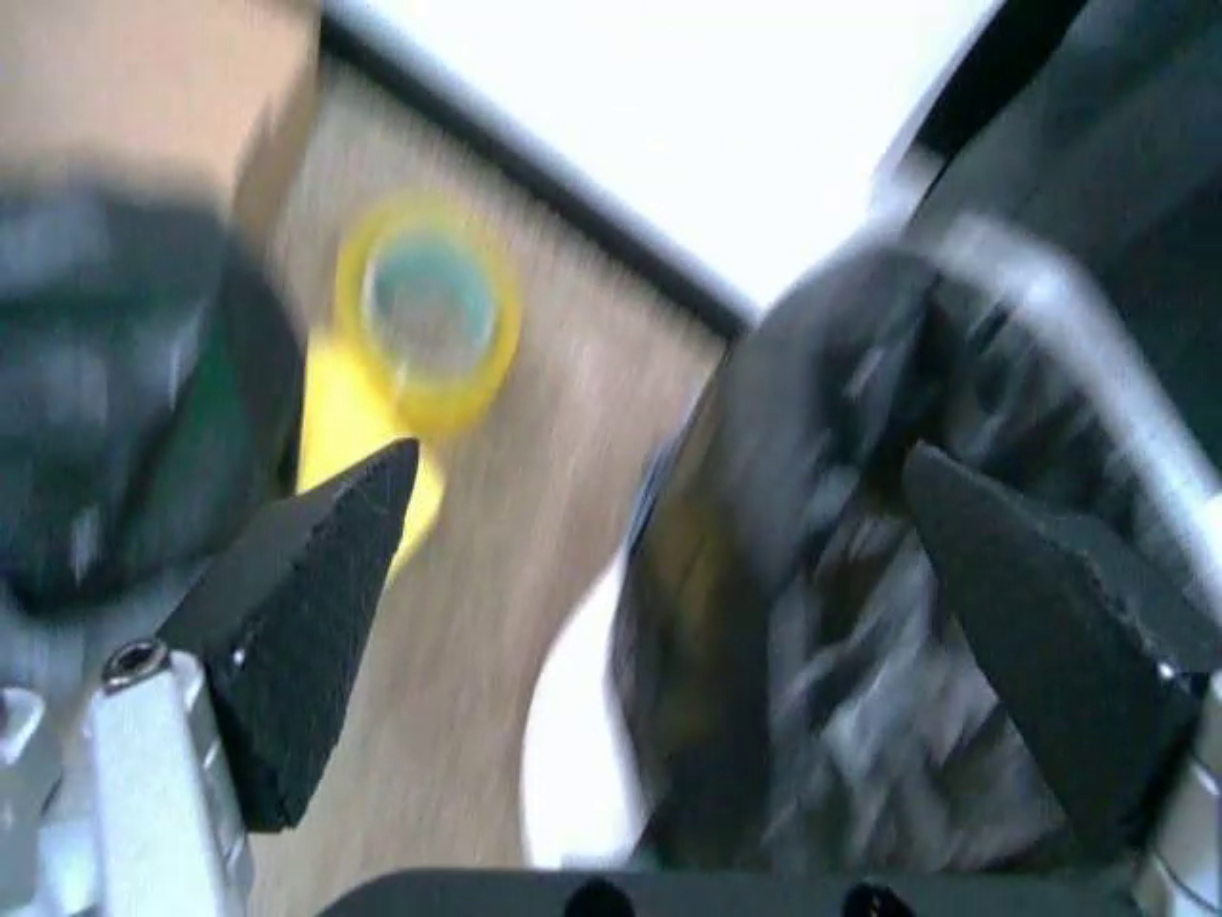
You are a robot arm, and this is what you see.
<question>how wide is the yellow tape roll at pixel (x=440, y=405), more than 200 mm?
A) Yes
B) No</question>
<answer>B</answer>
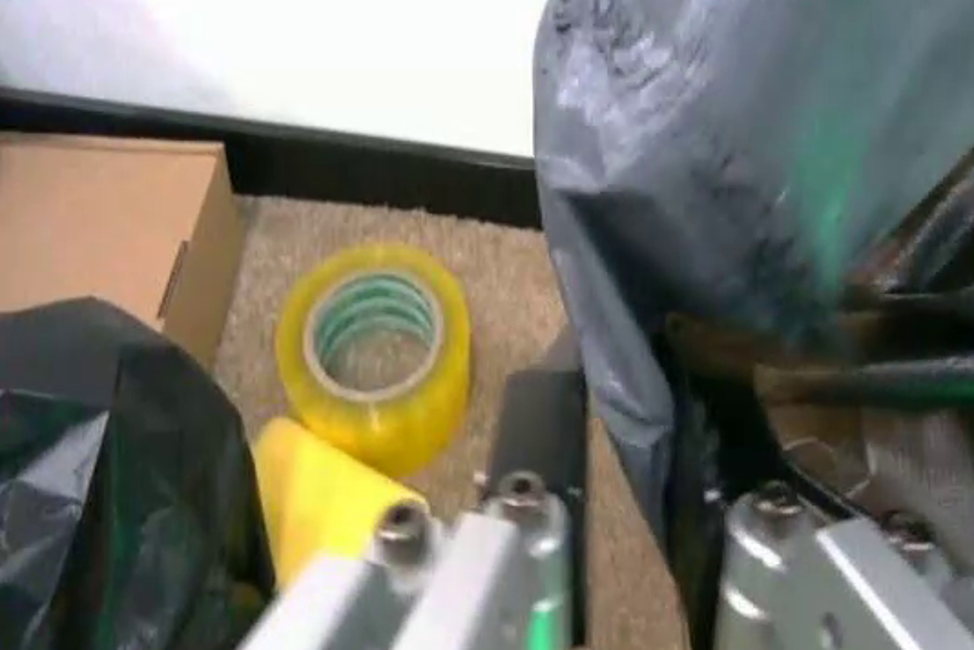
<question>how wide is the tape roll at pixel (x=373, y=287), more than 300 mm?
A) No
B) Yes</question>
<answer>A</answer>
